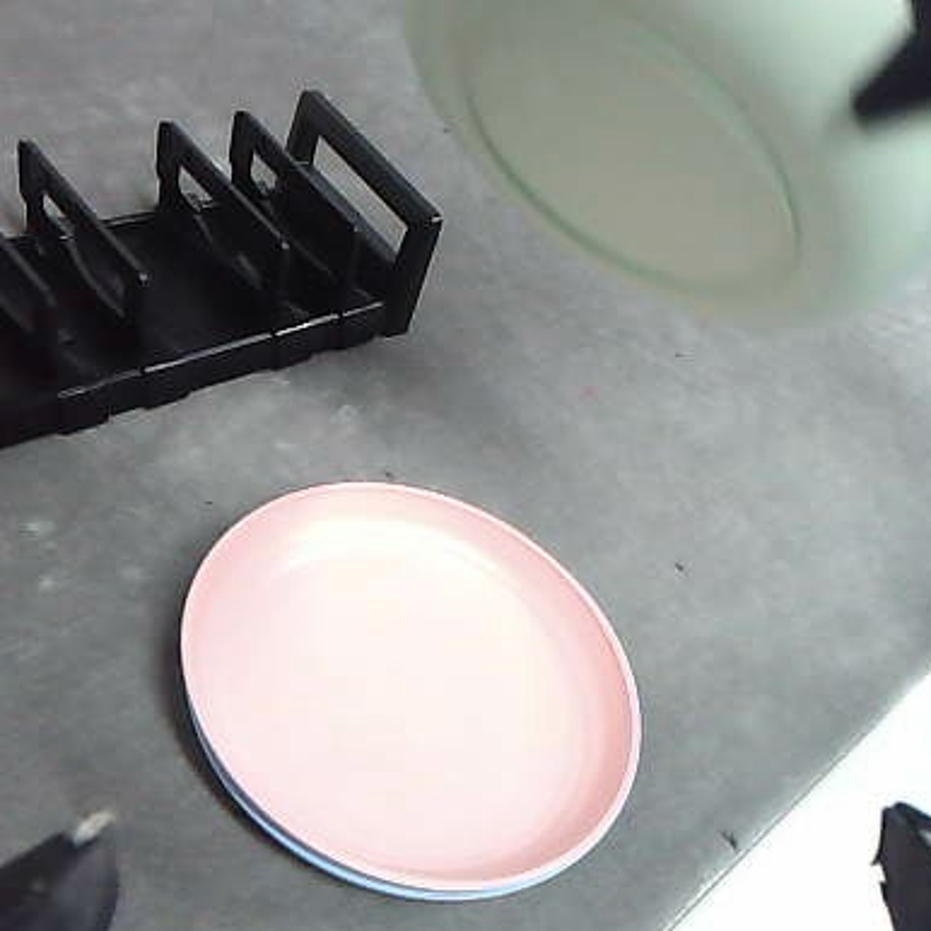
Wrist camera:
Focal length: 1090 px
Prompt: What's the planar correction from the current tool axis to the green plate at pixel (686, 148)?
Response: Right 5.6 cm, then up 7.7 cm.

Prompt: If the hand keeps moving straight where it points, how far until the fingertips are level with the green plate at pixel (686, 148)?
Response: 26.2 cm.

